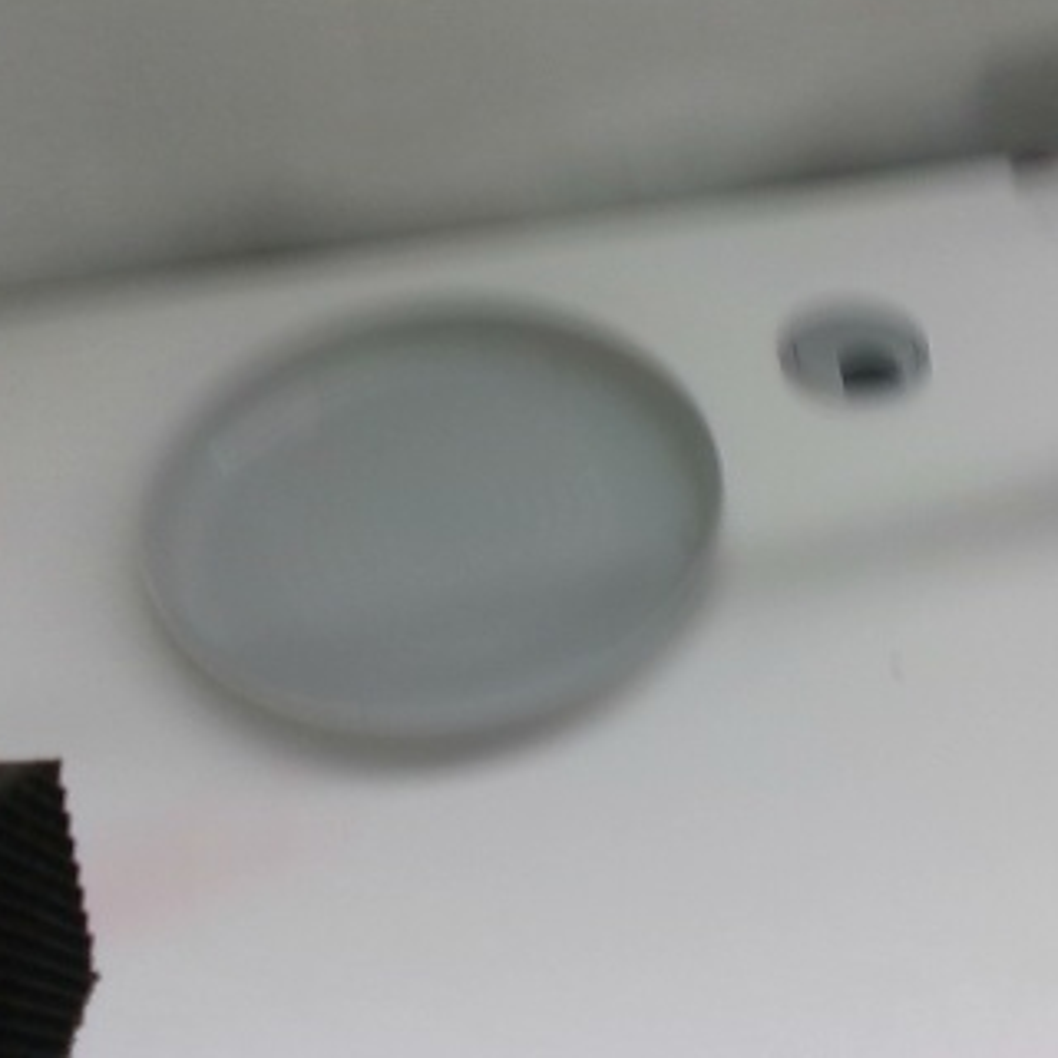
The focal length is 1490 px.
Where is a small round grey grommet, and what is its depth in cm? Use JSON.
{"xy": [851, 345], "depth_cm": 55.4}
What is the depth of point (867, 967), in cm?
39.3
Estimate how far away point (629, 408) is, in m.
0.526
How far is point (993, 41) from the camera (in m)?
0.652
